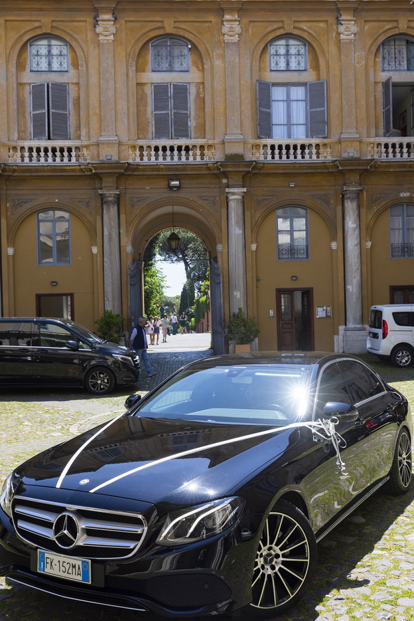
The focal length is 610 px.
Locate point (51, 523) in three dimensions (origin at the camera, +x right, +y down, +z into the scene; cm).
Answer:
(-85, 116, 331)

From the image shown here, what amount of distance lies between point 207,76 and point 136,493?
64.1 feet

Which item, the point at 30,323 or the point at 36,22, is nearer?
the point at 30,323

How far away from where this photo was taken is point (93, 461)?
12.2 ft

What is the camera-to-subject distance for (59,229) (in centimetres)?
2045

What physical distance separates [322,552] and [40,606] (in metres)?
2.05

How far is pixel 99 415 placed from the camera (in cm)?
1056

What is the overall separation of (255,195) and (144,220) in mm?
3960

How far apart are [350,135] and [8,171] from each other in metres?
11.4

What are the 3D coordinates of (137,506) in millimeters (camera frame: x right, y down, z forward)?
(-361, 1020, 3153)

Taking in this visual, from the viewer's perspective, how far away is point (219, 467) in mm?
3496

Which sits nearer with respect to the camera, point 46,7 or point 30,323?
point 30,323

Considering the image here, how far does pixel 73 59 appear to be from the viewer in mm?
20404

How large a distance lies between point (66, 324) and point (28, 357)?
3.57ft

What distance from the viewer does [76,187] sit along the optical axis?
798 inches

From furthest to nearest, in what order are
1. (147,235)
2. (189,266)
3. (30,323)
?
(189,266)
(147,235)
(30,323)

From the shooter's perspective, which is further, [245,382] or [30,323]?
[30,323]

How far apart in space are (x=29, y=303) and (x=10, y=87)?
7164mm

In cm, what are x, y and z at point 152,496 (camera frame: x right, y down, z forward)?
(-29, 99, 322)

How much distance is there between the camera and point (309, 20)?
20.7 m

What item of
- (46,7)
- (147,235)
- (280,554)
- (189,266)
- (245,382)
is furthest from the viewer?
(189,266)

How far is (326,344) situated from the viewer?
20.8 m

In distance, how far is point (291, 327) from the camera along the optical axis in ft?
69.0
